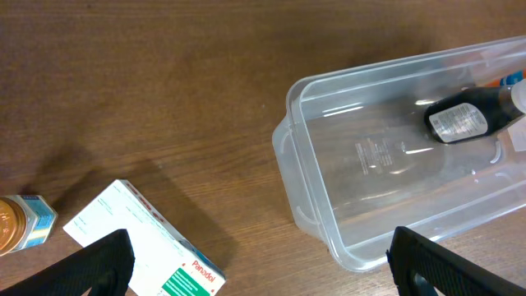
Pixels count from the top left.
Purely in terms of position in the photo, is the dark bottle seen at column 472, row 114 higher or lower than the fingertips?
higher

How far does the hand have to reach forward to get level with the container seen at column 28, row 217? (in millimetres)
72

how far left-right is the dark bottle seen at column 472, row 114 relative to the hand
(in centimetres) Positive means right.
20

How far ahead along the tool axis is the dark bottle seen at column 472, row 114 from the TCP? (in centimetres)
17

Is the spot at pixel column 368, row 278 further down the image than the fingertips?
yes

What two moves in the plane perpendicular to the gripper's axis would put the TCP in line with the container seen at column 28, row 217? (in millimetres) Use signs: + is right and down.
(-163, 51)

